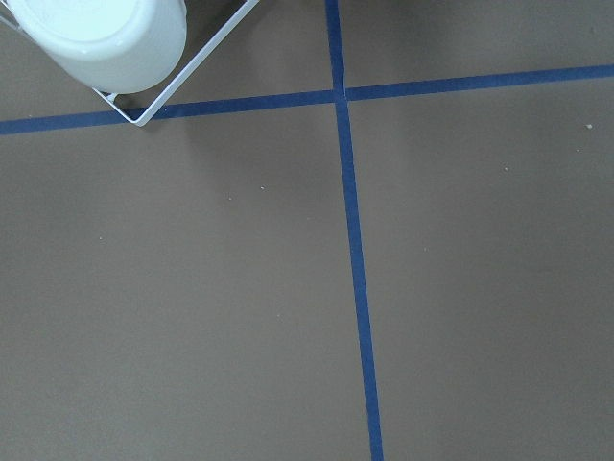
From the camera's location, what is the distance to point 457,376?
0.36 meters

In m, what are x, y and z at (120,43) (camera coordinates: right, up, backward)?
(-0.075, 0.076, -0.179)

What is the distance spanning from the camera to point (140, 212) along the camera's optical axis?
335mm

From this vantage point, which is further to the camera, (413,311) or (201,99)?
(413,311)

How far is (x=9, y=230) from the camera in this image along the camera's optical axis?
0.33m

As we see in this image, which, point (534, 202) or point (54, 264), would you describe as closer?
point (54, 264)

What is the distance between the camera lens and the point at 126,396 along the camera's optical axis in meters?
0.34

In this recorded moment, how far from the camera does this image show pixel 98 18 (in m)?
0.17

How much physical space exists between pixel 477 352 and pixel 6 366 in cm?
36.6

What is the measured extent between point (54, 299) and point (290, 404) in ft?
0.65

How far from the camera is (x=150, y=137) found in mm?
332

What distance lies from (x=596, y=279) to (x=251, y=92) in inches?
12.33

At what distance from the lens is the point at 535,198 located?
1.163 feet

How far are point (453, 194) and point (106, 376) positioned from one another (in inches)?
11.92

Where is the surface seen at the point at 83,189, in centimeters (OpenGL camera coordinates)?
(-16.6, 3.2, -33.1)

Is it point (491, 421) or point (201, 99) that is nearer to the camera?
point (201, 99)

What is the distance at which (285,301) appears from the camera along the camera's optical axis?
1.138 feet

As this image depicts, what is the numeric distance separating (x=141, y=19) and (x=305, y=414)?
295mm

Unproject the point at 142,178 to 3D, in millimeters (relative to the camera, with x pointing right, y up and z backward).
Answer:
(-123, 41, -334)

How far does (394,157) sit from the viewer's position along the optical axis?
0.34m

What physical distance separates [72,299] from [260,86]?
0.21m
